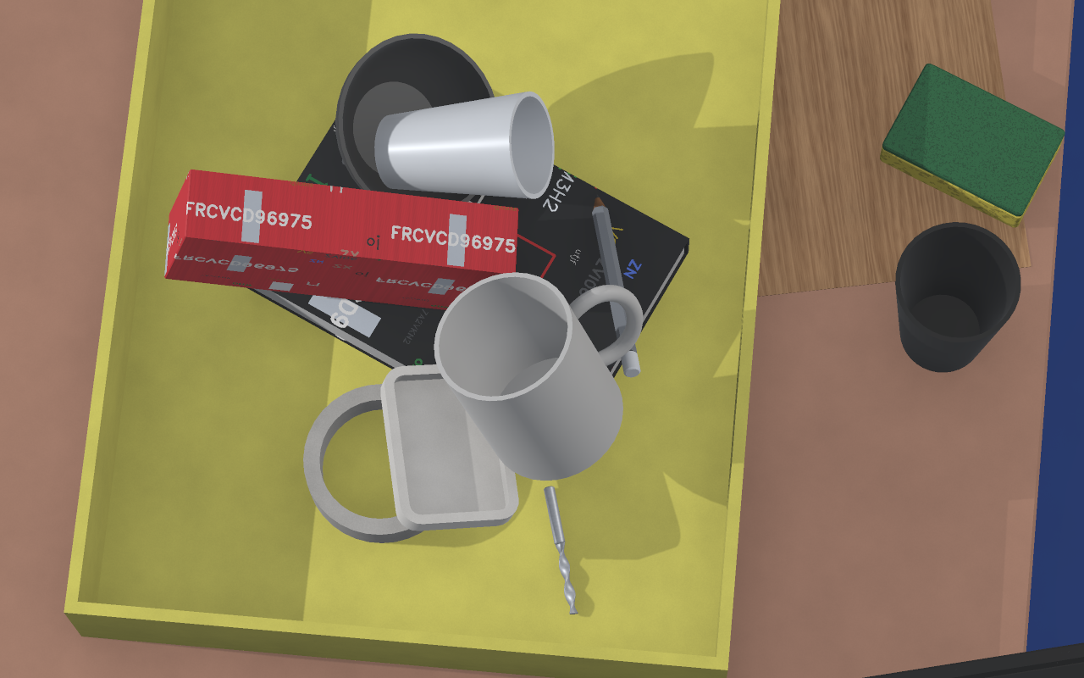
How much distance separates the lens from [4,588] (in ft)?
7.320

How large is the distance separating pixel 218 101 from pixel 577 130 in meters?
0.234

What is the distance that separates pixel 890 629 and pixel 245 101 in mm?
536

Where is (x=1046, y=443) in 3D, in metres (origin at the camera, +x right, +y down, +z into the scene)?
(0.419, 0.087, 2.973)

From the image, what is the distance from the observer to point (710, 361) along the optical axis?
7.413 feet

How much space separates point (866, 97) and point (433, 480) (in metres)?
0.385

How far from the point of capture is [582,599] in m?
2.219

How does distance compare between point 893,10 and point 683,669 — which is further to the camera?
point 893,10

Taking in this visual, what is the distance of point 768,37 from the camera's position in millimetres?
2241

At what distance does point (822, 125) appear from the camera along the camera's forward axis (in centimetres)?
230.3

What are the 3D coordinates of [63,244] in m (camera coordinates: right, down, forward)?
(-0.306, -0.060, 2.292)

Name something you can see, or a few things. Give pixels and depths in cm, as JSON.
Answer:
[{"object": "tray", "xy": [440, 457], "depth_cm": 219.7}, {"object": "sponge", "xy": [971, 145], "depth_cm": 226.6}]

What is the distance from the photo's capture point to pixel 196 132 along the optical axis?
2.307 m

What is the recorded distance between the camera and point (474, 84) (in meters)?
2.256

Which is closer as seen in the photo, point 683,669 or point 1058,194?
point 683,669

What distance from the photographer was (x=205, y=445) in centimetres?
225.1

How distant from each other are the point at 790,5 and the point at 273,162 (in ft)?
1.150
